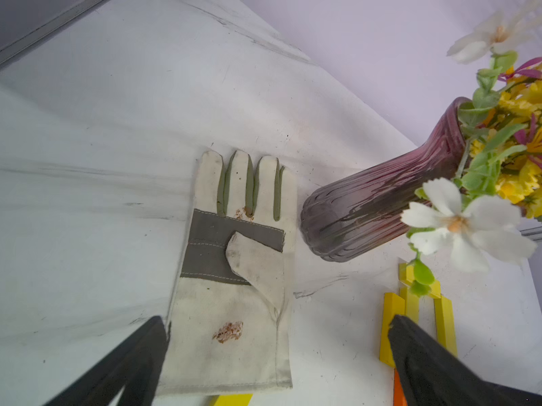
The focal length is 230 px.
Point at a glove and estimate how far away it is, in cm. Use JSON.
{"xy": [227, 354], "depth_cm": 23.8}
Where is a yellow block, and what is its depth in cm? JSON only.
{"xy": [394, 302], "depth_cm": 35.4}
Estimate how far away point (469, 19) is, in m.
0.39
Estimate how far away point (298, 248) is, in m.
0.32
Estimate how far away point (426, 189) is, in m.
0.11
